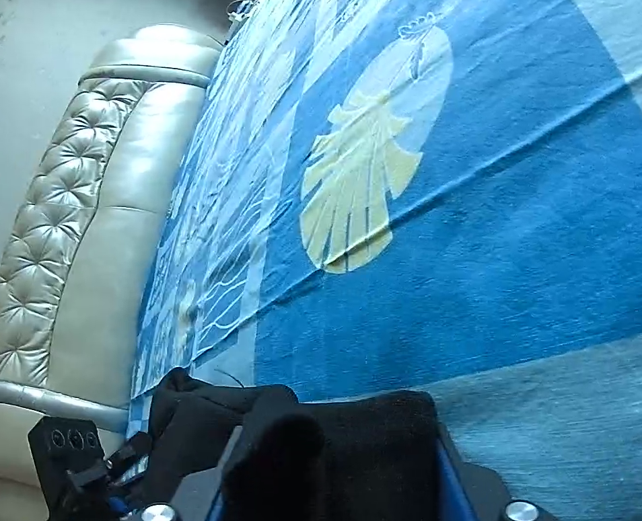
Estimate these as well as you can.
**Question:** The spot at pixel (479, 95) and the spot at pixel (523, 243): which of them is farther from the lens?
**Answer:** I'd go with the spot at pixel (479, 95).

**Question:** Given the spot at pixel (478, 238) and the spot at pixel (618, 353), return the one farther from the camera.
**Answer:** The spot at pixel (478, 238) is further away.

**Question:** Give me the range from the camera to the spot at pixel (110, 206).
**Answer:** Estimated at 122.6 centimetres.

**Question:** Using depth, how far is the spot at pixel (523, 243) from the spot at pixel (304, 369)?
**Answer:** Estimated: 10.8 centimetres.

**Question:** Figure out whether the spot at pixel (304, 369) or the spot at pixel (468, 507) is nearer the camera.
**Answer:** I'd say the spot at pixel (468, 507).

